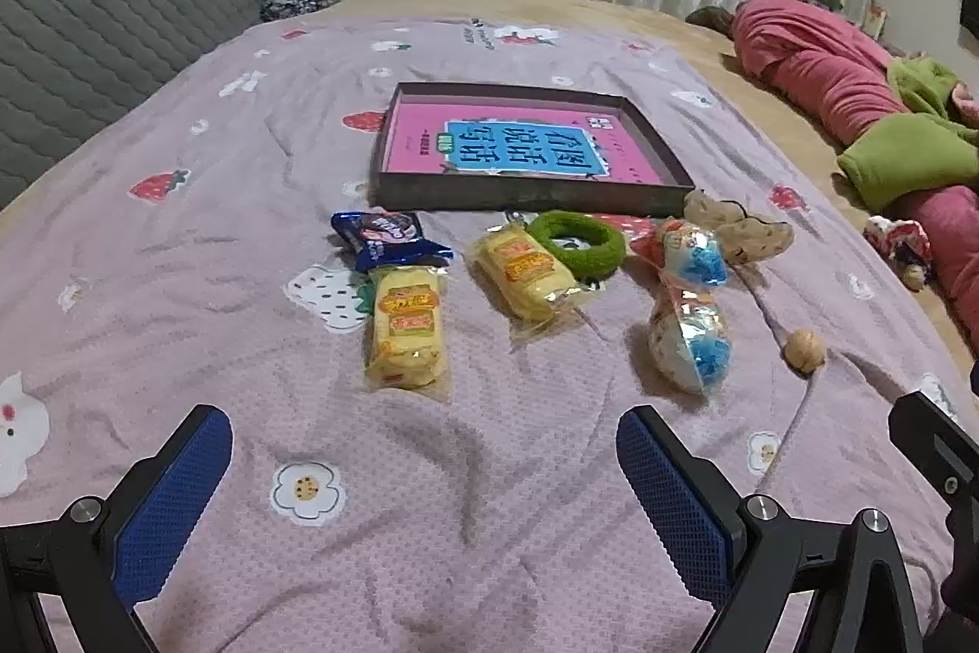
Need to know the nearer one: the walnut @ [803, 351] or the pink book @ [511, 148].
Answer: The walnut
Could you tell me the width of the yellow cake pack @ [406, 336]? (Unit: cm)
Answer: 4.4 centimeters
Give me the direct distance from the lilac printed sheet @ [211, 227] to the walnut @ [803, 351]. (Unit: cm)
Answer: 48.2 centimeters
